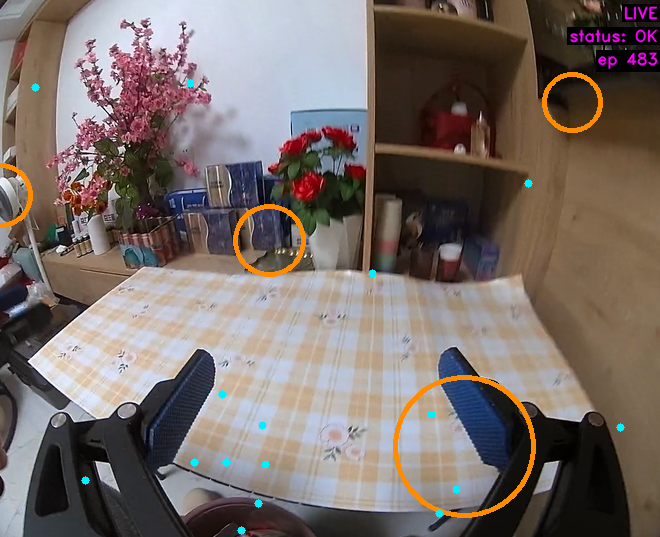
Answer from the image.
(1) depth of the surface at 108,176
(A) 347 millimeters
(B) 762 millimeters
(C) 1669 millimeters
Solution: (B) 762 millimeters
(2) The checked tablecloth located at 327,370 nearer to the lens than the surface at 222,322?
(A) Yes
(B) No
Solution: (A) Yes
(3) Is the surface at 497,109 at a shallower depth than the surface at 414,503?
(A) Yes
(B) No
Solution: (B) No
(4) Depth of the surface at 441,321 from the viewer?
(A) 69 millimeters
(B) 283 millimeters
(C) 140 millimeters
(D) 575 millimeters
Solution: (D) 575 millimeters
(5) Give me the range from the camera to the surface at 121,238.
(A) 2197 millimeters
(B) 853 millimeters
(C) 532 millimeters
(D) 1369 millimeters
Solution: (B) 853 millimeters
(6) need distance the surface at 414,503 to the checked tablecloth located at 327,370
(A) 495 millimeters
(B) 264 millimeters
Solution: (B) 264 millimeters
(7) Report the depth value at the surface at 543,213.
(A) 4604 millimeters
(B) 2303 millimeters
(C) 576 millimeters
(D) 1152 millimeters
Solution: (C) 576 millimeters
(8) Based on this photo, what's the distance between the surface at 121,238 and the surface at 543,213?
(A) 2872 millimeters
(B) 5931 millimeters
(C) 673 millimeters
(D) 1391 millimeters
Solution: (D) 1391 millimeters
